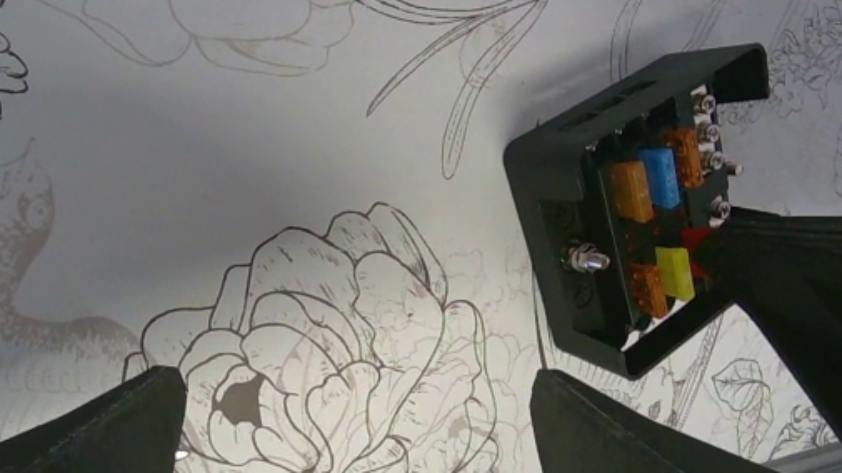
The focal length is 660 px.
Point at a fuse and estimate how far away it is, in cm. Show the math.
Position in the image: (626, 174)
Edge pixels: (629, 163), (635, 221)
Apparent size = √((635 − 629)² + (221 − 163)²) = 58 px
True size ≈ 1.8 cm
Depth = focal length × true size ÷ apparent size = 660 × 1.8 ÷ 58 = 20.5 cm
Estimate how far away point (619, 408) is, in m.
0.11
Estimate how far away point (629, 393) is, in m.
0.27
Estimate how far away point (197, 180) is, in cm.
16.8
